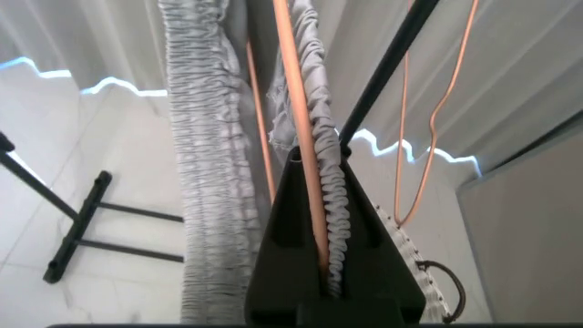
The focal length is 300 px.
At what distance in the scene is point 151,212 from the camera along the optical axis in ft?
3.625

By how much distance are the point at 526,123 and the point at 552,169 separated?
249mm

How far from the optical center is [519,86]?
1065 mm

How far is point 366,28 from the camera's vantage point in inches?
38.09

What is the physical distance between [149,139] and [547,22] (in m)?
1.459

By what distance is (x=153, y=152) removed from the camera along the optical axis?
123.8 centimetres

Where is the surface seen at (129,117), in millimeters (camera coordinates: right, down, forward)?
(-711, -210, 1299)

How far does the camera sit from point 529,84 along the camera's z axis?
1050 millimetres

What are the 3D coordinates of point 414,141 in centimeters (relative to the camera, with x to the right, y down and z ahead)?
(60.7, -11.0, 142.7)

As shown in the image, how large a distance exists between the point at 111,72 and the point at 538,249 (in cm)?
185.6

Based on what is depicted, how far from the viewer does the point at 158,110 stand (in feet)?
4.414

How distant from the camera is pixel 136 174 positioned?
3.856ft

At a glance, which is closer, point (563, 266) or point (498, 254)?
point (563, 266)

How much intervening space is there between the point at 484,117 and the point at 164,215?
135.4 cm

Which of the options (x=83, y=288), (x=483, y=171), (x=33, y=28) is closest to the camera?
(x=83, y=288)

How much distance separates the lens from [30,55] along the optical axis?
1256mm

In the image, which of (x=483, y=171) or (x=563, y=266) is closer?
(x=563, y=266)

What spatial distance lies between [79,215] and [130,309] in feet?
1.220

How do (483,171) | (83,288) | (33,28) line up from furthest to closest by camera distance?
(483,171)
(33,28)
(83,288)

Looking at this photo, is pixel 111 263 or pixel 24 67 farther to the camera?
pixel 24 67

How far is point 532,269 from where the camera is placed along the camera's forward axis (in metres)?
1.048

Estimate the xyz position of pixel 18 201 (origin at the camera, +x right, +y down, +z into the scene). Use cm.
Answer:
(-97.1, 13.4, 104.0)

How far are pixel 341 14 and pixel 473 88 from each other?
1.931ft
